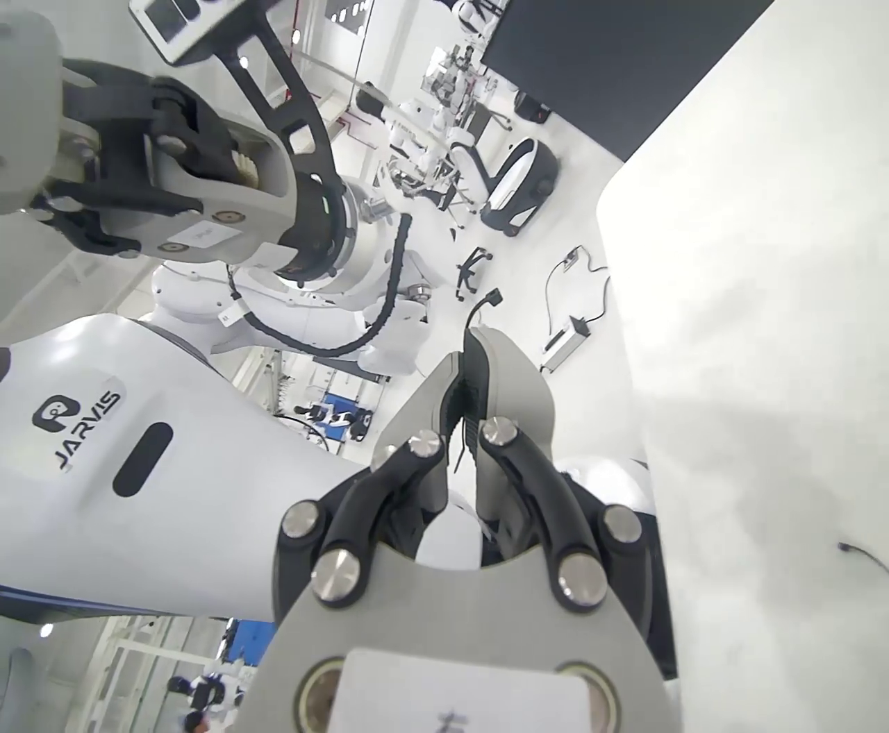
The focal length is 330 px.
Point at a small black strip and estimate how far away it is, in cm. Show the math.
Position in the image: (155, 439)
Edge pixels: (119, 496), (164, 423)
Size in pixels = √((164 − 119)² + (496 − 423)²) = 86 px
Real size ≈ 7.0 cm
Distance from the camera = focal length × real size ÷ size in pixels = 330 × 7.0 ÷ 86 = 26.9 cm
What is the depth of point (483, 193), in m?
2.539
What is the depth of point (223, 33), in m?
0.138
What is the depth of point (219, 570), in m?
0.309
